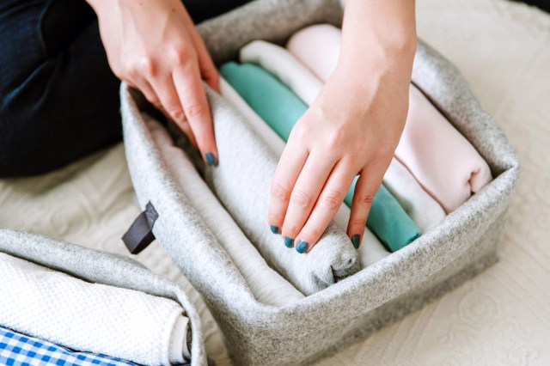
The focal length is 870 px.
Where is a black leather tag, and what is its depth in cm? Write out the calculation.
Position in the image: (141, 230)
Opposite edges: (131, 252), (152, 204)
Span in pixels = sqrt((152 - 131)^2 + (252 - 204)^2) = 52 px
Actual span: about 4.3 cm
Depth = focal length * actual span / span in pixels = 870 * 4.3 / 52 = 71.9 cm
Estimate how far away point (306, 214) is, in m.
0.653
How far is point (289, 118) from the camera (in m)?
0.771
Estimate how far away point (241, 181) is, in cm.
71.9
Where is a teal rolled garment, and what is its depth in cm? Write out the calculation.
Position in the image: (284, 122)
Opposite edges: (230, 62), (411, 240)
Span in pixels = sqrt((411 - 230)^2 + (240 - 62)^2) = 254 px
Actual span: about 22.6 cm
Depth = focal length * actual span / span in pixels = 870 * 22.6 / 254 = 77.4 cm
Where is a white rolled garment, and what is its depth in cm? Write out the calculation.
Position in the image: (314, 88)
Opposite edges: (259, 40), (437, 222)
Span in pixels = sqrt((437 - 259)^2 + (222 - 40)^2) = 255 px
Actual span: about 22.7 cm
Depth = focal length * actual span / span in pixels = 870 * 22.7 / 255 = 77.4 cm
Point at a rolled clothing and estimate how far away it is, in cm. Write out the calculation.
Position in the image: (253, 201)
Opposite edges: (207, 88), (327, 285)
Span in pixels = sqrt((327 - 207)^2 + (285 - 88)^2) = 231 px
Actual span: about 18.8 cm
Depth = focal length * actual span / span in pixels = 870 * 18.8 / 231 = 70.8 cm
